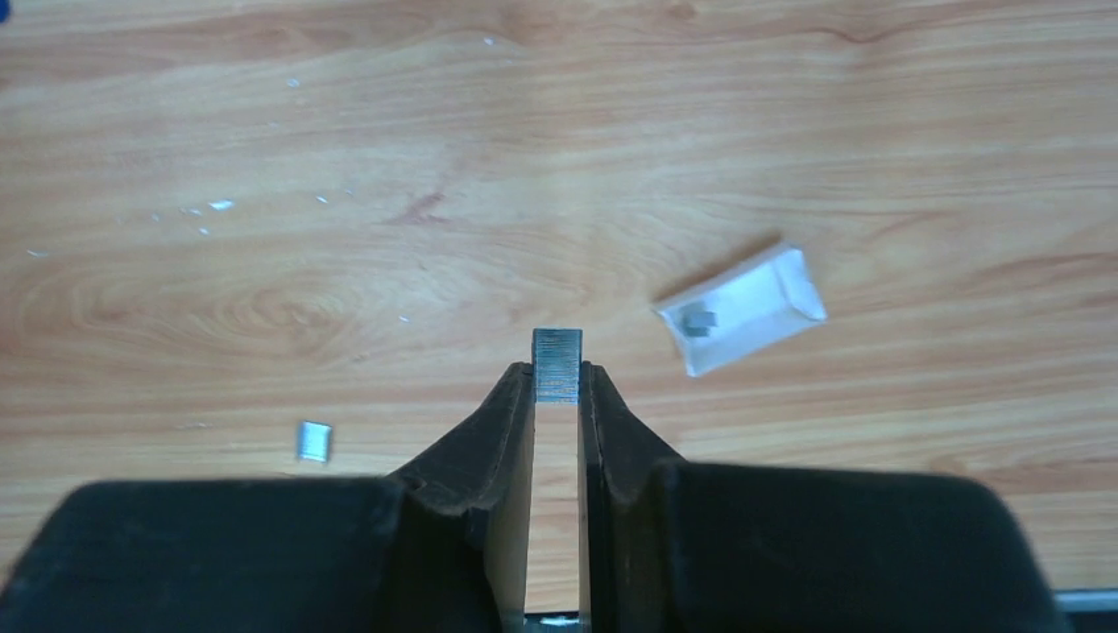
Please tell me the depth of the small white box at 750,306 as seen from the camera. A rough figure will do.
21 cm
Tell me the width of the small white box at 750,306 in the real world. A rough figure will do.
3 cm
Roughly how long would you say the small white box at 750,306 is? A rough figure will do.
5 cm
